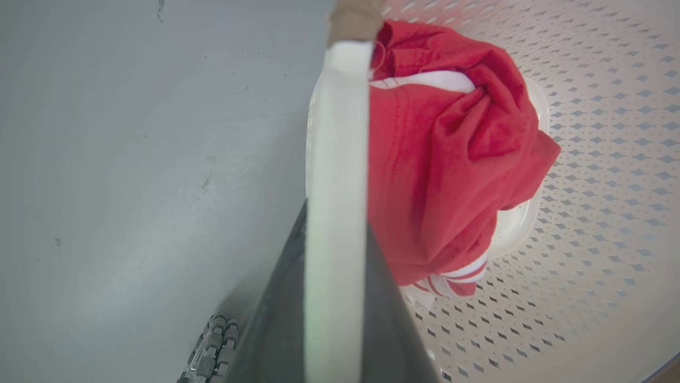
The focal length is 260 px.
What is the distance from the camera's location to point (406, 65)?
0.498ft

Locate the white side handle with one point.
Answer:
(337, 160)
